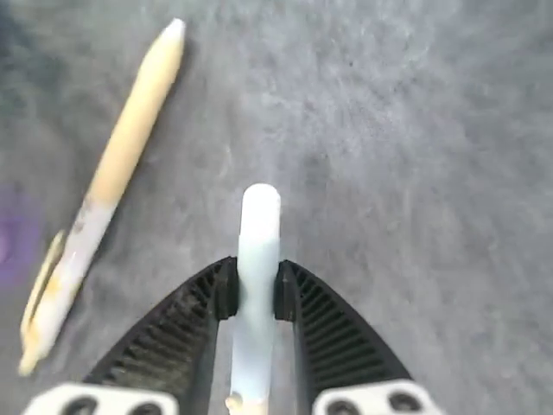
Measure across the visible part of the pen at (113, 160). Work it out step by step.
Actual size ≈ 14.7 cm
Endpoints: (19, 366), (179, 19)
Size in pixels = √((179 - 19)² + (366 - 19)²) = 382 px
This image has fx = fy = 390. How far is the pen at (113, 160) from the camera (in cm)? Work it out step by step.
Distance = focal length · actual size / size in pixels = 390 · 14.7 / 382 = 15.0 cm
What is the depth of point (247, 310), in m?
0.124
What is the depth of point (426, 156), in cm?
14.9
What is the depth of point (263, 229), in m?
0.120
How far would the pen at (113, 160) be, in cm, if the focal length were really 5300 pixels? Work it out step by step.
Distance = focal length · actual size / size in pixels = 5300 · 14.7 / 382 = 204.0 cm
